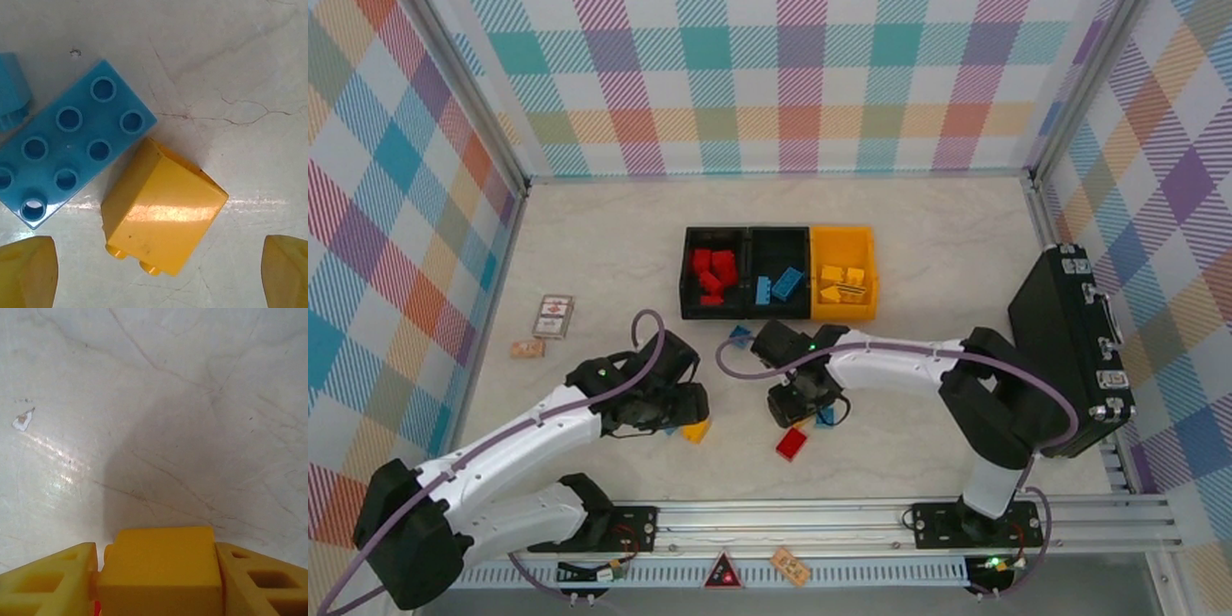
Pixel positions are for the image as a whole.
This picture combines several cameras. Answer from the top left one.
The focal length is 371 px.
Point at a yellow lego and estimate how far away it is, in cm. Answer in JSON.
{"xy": [163, 209], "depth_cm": 13.6}
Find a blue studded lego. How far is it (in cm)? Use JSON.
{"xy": [67, 142], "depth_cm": 13.5}
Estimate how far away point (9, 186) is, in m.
0.13
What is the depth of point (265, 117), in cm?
17.3
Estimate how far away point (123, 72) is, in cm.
15.6
